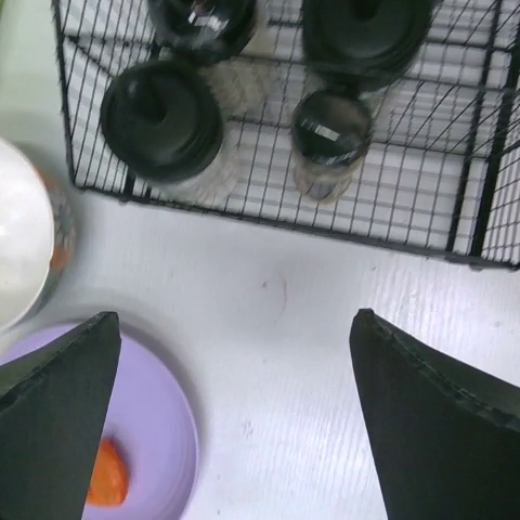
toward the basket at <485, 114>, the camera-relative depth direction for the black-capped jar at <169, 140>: farther
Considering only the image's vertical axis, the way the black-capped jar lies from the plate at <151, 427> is up.
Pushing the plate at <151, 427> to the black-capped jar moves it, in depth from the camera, closer
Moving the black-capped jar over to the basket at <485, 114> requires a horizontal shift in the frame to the right.
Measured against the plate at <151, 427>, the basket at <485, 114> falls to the right in the image.
